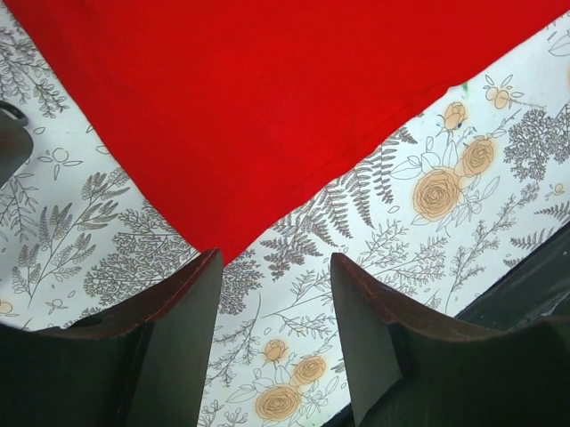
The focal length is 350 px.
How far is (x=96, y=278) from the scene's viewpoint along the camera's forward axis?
226 millimetres

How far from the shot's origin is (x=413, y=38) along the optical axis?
0.218m

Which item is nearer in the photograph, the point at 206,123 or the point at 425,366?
the point at 425,366

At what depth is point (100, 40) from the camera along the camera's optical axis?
183 millimetres

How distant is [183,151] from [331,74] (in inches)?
4.04

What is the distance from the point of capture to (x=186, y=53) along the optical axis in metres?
0.194

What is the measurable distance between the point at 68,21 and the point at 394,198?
225 mm

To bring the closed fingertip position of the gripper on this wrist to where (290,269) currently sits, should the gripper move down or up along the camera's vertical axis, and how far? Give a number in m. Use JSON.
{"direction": "down", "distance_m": 0.021}

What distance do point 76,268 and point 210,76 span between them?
0.146 metres

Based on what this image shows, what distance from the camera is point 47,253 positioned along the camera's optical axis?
213 millimetres

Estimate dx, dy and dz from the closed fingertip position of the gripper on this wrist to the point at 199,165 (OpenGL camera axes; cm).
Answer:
(-4.7, 4.9, -6.6)

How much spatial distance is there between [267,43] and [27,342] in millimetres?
199

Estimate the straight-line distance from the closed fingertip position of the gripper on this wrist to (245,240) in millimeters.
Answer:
90

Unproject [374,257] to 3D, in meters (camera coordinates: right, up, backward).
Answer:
(0.074, -0.031, -0.268)

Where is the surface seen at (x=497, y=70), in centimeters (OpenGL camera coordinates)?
(15.2, 10.1, -24.0)

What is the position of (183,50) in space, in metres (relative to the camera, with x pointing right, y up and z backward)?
(-0.052, 0.093, -0.193)

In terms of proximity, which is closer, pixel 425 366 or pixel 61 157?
pixel 425 366

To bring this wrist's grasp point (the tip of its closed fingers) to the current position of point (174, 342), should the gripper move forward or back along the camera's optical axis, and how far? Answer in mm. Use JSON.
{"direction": "back", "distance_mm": 64}

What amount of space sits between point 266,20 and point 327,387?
0.936ft

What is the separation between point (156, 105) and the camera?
0.199m

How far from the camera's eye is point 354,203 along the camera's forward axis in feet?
0.817

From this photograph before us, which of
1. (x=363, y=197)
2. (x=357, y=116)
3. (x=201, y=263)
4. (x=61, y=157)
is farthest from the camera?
(x=363, y=197)

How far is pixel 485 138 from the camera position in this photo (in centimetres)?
25.5

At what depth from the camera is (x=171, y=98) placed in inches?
7.86

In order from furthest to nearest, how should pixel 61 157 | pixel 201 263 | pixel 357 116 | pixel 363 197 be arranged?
pixel 363 197 > pixel 357 116 > pixel 61 157 > pixel 201 263

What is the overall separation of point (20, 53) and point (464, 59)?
0.860ft

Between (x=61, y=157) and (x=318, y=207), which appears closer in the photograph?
(x=61, y=157)
